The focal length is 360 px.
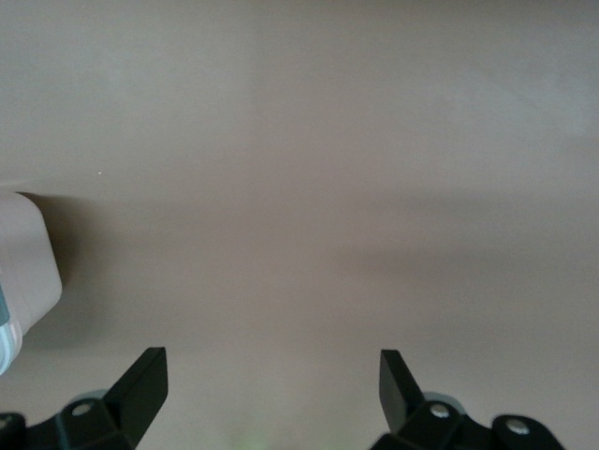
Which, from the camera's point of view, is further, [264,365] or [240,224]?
[264,365]

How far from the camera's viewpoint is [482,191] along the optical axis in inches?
21.55

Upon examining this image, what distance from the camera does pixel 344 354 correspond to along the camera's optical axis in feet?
2.048

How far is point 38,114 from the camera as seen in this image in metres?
0.513

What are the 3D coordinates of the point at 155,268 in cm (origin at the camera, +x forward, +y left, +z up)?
(57.8, 23.4, -6.7)

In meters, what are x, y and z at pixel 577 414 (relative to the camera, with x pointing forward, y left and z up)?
(0.661, -0.506, -0.346)

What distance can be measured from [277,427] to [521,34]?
2.433 ft

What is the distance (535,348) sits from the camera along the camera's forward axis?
62.3 centimetres

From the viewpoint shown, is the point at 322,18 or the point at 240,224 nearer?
the point at 322,18

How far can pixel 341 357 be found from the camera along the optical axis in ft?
2.051

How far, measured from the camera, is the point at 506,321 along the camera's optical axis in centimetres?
60.8

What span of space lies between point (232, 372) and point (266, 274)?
7.76 inches

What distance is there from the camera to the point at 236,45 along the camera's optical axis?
490mm

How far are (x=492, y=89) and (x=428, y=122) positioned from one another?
9.9 cm

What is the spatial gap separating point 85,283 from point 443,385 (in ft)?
2.089

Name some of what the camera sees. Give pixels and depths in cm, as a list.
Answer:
- box [23, 262]: 48.7 cm

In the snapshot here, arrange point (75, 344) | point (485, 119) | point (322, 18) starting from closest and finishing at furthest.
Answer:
point (322, 18), point (485, 119), point (75, 344)

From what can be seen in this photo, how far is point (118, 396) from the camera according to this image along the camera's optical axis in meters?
0.116
